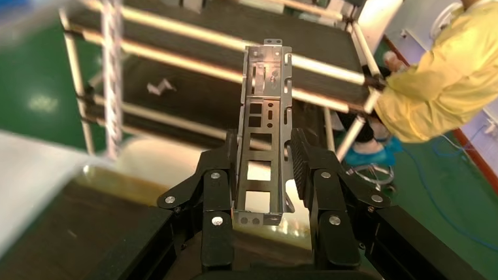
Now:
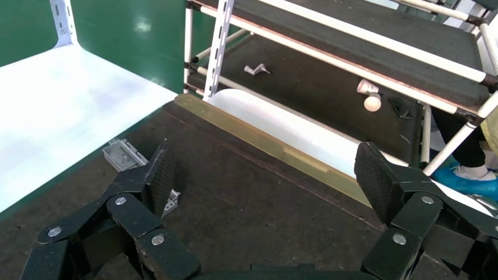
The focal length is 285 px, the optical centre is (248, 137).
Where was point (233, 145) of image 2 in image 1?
hidden
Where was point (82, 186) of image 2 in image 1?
out of view
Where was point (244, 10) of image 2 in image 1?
[134, 32]
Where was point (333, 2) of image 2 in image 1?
[226, 12]
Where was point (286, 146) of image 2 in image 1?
hidden
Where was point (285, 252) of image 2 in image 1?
out of view
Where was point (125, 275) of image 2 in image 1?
out of view
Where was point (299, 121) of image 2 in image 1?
hidden
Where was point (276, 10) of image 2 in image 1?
[169, 30]
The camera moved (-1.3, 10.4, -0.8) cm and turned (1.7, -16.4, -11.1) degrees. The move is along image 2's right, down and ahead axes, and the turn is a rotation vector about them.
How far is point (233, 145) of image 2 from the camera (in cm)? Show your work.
In image 1: hidden, so can't triangulate
Estimated depth ≈ 45.3 cm
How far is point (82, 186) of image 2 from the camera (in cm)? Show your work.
In image 1: out of view, so can't triangulate
Estimated depth ≈ 35.9 cm
